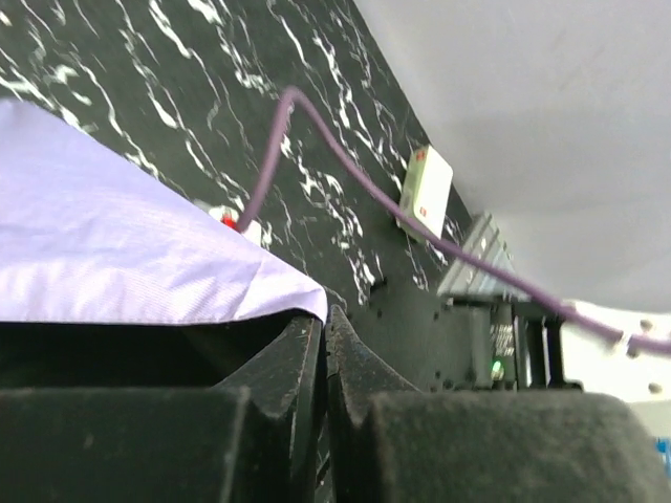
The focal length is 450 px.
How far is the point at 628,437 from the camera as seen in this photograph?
3.2 centimetres

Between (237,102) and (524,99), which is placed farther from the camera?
(524,99)

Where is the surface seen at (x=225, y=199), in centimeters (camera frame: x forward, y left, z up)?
(41.0, 9.9, 4.7)

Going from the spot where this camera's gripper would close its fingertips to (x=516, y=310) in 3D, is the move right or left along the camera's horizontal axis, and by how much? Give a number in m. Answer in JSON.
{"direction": "right", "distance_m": 0.114}

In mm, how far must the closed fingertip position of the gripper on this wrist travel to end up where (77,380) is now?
159

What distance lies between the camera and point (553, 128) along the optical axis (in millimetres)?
596

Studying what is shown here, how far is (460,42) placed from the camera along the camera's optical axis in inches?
23.14

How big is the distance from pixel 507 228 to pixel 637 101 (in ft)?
0.831

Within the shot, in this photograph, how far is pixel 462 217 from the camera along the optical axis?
2.265ft

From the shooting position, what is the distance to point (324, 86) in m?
0.527

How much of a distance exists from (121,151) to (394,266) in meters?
0.329

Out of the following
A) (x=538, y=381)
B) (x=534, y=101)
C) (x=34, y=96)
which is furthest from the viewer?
(x=534, y=101)

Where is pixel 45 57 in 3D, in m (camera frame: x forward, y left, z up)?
(0.326, 0.212, 0.142)

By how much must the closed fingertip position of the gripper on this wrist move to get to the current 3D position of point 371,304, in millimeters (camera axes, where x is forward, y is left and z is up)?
(58, -21, -5)

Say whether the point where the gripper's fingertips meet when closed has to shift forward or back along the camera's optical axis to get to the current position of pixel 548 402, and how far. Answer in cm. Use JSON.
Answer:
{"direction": "back", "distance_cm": 11.6}

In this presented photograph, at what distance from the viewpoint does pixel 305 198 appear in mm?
476

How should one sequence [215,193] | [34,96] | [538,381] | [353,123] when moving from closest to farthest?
[538,381], [34,96], [215,193], [353,123]

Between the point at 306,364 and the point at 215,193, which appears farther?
the point at 215,193

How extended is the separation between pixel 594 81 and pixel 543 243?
0.256 m

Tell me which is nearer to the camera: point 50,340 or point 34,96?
point 50,340

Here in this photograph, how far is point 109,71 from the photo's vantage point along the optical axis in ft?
1.170

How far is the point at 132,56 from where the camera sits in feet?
1.221

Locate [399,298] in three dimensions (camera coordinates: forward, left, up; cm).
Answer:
(20.9, -3.0, -2.1)

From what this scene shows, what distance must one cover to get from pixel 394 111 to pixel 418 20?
12.0 centimetres

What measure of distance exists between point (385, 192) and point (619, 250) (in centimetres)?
36.6

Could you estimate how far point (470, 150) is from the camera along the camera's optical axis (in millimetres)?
674

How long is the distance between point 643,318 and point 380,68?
463 mm
